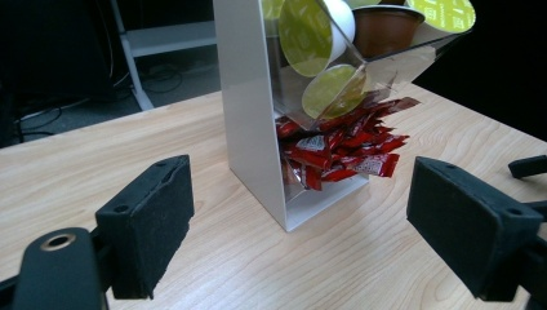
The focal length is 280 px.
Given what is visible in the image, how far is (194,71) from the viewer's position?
6.757ft

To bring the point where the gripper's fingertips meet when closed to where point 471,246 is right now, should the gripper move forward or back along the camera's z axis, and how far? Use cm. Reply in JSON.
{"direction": "back", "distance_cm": 4.5}

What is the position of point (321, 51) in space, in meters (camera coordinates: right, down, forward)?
(0.030, -0.064, 0.172)

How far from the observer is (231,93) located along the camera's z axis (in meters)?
0.287

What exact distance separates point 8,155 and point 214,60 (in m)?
2.001

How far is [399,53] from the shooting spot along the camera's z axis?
165 mm

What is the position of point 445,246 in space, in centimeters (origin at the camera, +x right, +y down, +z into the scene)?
(4.8, 2.5, 7.8)

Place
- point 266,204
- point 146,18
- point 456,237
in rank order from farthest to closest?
point 146,18 → point 266,204 → point 456,237

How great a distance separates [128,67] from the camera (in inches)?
63.08

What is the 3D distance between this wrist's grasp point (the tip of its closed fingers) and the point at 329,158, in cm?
10.5

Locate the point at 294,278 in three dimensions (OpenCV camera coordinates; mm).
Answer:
(20, 117, 265)

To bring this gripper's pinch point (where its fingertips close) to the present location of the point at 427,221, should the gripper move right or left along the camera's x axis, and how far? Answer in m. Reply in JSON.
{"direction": "right", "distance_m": 0.037}

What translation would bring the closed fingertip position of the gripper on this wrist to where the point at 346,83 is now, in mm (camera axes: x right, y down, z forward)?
(34, -51, 56)

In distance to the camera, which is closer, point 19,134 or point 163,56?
point 19,134

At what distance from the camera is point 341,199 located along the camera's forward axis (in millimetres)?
341

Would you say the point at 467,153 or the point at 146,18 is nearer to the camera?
the point at 467,153

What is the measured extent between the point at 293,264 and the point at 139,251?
0.234 meters

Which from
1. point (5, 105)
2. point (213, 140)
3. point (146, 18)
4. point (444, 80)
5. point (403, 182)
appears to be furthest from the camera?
point (146, 18)

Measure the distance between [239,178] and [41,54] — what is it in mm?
1534

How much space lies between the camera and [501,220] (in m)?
0.061

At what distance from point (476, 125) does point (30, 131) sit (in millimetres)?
1847

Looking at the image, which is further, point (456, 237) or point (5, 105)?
point (5, 105)

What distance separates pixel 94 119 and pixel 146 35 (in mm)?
553

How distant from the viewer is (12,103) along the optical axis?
1.423 m

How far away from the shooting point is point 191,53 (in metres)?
2.257

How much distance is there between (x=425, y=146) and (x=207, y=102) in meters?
0.370

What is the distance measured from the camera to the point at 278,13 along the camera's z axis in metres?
0.193
